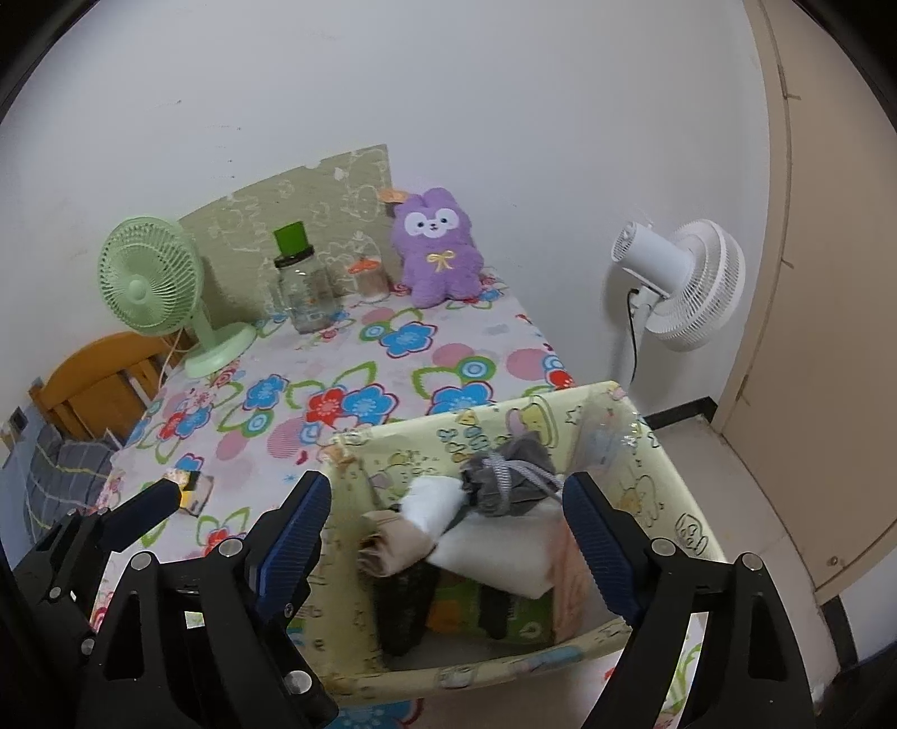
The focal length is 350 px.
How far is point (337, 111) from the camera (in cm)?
45.8
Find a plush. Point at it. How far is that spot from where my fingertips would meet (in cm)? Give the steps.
Where the fingertips would meet: pixel (448, 479), depth ≈ 12.9 cm
Plush: pixel (431, 231), depth ≈ 53.2 cm
Forward = object depth - fingertip depth = 53.2 - 12.9 = 40.3 cm
Right of the fingertips ≈ -2.5 cm
Down from the fingertips ≈ -28.8 cm
Straight-line distance = sqrt(forward^2 + right^2 + down^2) = sqrt(40.3^2 + (-2.5)^2 + (-28.8)^2) = 49.6 cm
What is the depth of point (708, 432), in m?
1.08
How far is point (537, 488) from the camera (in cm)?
19.9
